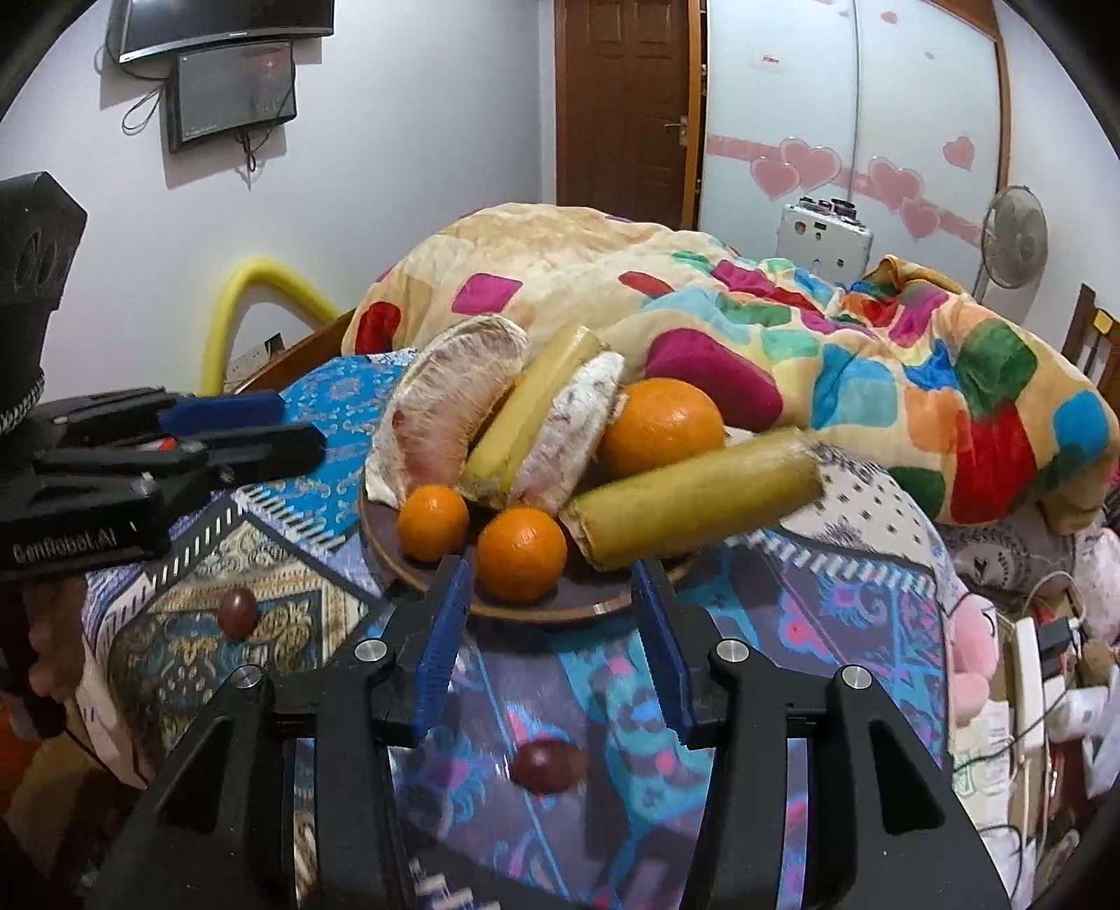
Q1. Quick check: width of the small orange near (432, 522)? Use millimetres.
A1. 30 mm

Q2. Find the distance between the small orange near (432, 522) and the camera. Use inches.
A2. 6.8 in

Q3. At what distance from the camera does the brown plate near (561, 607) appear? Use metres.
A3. 0.158 m

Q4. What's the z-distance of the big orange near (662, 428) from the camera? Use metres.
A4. 0.191 m

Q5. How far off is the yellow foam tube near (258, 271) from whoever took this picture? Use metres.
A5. 0.957 m

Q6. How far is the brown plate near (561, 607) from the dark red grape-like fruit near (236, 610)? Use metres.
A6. 0.151 m

